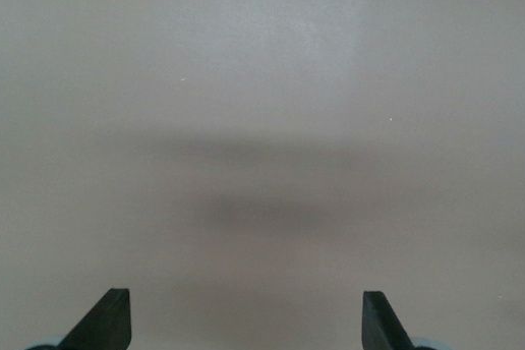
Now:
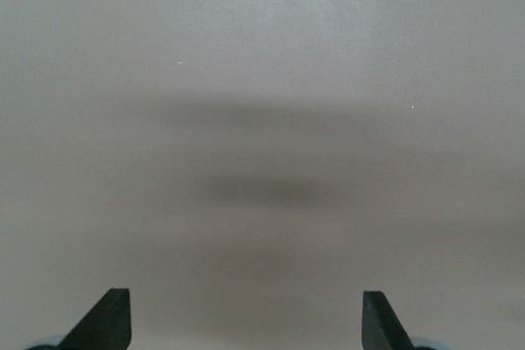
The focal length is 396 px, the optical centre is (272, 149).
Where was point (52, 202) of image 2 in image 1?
[60, 208]
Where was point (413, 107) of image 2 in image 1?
[392, 120]
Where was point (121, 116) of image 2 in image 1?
[128, 127]
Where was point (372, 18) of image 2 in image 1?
[354, 41]
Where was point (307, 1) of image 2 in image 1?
[297, 26]
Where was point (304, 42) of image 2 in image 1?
[294, 61]
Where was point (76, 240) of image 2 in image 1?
[81, 245]
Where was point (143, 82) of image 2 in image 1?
[149, 97]
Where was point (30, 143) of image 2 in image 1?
[42, 153]
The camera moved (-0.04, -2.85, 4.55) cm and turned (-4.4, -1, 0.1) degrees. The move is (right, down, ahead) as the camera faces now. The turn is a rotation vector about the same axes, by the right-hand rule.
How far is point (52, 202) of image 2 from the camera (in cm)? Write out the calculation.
Match in image 1: (60, 208)
Lens distortion: small
With the camera's turn undone = (60, 208) rotated by (4.4, 1, -0.1) degrees = (71, 177)
Disparity in y = 177 - 202 = -25 px
Pixels from centre = 177 - 149 = 28 px
Depth = (focal length * move down - pixels from centre * move ahead) / disparity = (396 * (-2.85) - 28 * 4.55) / (-25) = (-1128.6 - 127.4) / (-25) = -1256 / (-25) = 50.2 cm
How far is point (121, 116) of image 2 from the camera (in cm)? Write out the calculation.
Match in image 1: (128, 127)
Lens distortion: small
With the camera's turn undone = (128, 127) rotated by (4.4, 1, -0.1) degrees = (135, 97)
Disparity in y = 97 - 116 = -19 px
Pixels from centre = 97 - 149 = -52 px
Depth = (focal length * move down - pixels from centre * move ahead) / disparity = (396 * (-2.85) - (-52) * 4.55) / (-19) = (-1128.6 - (-236.6)) / (-19) = -892 / (-19) = 46.9 cm
